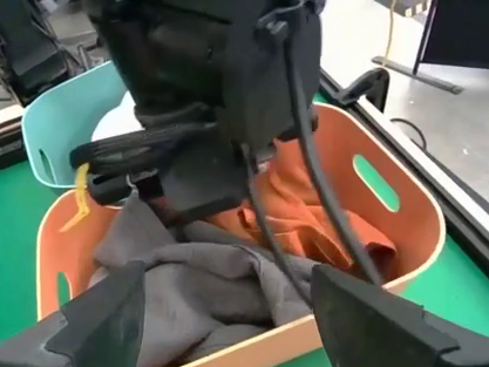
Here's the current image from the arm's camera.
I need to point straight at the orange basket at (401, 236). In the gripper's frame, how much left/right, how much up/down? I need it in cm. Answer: Right by 15.0 centimetres and down by 6.5 centimetres.
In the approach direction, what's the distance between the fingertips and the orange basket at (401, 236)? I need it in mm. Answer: Approx. 172 millimetres.
